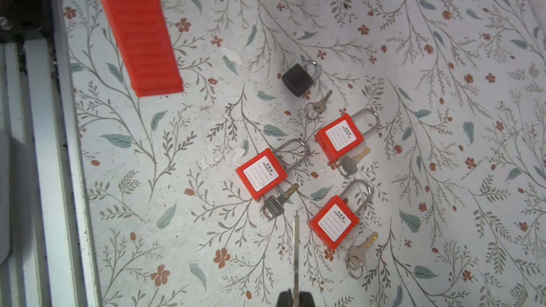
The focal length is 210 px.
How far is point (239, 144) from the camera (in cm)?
25.8
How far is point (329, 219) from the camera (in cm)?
23.8
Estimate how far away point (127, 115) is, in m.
0.246
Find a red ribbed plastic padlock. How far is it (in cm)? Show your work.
Pixel: (141, 49)
Endpoints: (120, 52), (169, 38)
Size in the image = √((169 − 120)² + (52 − 38)²) = 51 px
Physical size ≈ 2.0 cm
Distance from the camera = focal length × physical size / size in the image = 210 × 2.0 / 51 = 8.2 cm
